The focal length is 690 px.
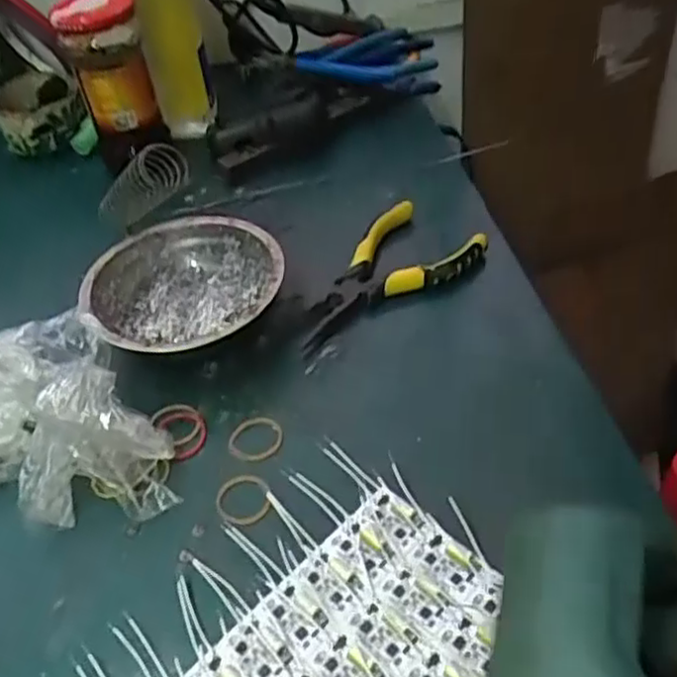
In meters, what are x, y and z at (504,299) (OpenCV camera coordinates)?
(0.109, -0.026, 0.456)

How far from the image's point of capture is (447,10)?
22.96 inches

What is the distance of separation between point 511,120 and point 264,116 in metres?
0.356

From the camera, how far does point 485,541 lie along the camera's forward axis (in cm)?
32.9

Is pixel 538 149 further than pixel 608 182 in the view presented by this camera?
No

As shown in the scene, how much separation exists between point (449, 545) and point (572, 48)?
1.688 ft

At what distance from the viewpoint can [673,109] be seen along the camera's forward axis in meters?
0.752

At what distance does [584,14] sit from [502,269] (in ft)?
0.857

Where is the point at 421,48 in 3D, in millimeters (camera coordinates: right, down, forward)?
(70, -244, 586)

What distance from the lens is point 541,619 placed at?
14.3 cm

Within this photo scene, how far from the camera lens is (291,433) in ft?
1.281

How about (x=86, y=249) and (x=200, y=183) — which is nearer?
(x=200, y=183)

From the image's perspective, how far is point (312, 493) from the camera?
1.181 feet

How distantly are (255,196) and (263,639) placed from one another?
335mm

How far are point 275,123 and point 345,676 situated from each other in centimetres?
41.0

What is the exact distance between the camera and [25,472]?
0.359m

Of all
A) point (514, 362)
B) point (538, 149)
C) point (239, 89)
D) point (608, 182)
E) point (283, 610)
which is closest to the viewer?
point (283, 610)

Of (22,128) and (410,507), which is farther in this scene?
(22,128)

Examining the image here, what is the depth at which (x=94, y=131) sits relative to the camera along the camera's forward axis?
23.07 inches

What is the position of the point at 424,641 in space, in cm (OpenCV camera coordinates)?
(3.8, 13.3, 30.5)

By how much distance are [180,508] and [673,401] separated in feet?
3.319

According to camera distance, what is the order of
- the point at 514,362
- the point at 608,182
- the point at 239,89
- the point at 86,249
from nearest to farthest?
the point at 514,362, the point at 239,89, the point at 86,249, the point at 608,182

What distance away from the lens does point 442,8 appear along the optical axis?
1.897 feet
